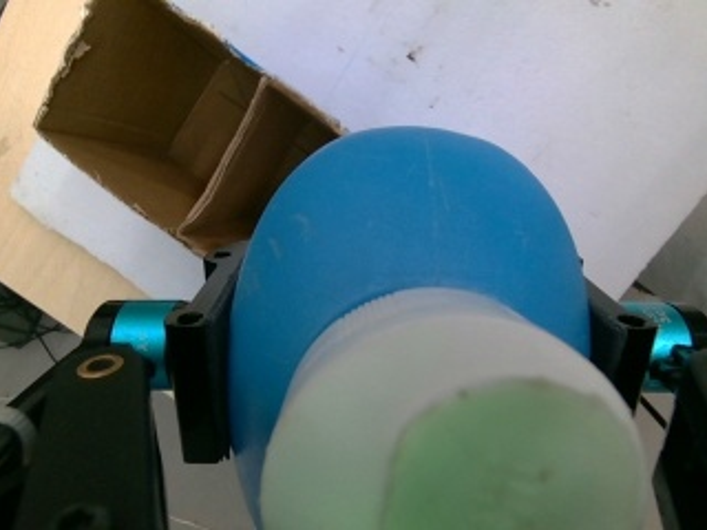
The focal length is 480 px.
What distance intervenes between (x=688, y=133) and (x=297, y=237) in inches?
16.21

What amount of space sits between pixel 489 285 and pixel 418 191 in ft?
0.074

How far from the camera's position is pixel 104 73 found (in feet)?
0.936

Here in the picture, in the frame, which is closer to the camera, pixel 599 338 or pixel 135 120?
pixel 599 338

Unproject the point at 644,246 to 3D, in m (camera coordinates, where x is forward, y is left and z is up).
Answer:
(0.399, -0.241, 0.016)

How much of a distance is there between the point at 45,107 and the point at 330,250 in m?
0.250

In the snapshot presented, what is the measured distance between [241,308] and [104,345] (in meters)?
0.028

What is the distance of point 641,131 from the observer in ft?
1.260

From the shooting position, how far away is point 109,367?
8.3cm

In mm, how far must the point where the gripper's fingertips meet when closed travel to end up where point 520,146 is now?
325

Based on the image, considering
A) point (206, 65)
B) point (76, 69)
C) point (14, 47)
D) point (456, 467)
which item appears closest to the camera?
point (456, 467)

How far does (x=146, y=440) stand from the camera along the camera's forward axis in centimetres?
6.6

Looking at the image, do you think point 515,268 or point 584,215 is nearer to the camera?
point 515,268

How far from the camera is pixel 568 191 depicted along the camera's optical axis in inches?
15.60

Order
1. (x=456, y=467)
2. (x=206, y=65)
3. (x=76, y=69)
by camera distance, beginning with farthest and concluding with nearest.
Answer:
(x=206, y=65), (x=76, y=69), (x=456, y=467)

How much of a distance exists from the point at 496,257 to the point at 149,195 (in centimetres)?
25.2

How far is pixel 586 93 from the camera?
383 mm

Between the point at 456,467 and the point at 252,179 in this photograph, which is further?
the point at 252,179

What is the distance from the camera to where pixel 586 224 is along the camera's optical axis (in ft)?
1.310

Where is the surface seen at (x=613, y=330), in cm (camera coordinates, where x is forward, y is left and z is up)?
(9.6, -5.2, -1.3)

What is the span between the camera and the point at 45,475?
0.194 feet

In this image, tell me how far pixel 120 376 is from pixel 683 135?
0.444 metres

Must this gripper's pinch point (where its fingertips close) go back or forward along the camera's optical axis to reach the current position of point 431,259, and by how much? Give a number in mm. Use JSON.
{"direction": "back", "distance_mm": 27}

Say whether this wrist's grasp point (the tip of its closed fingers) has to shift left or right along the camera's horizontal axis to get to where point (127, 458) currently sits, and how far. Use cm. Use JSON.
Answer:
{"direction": "left", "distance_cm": 3.7}

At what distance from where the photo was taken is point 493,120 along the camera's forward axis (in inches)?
15.42

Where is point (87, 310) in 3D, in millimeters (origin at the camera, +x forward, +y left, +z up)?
(473, 266, -45)

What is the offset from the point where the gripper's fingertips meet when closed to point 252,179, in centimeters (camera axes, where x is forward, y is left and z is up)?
(20.1, 7.4, 6.3)
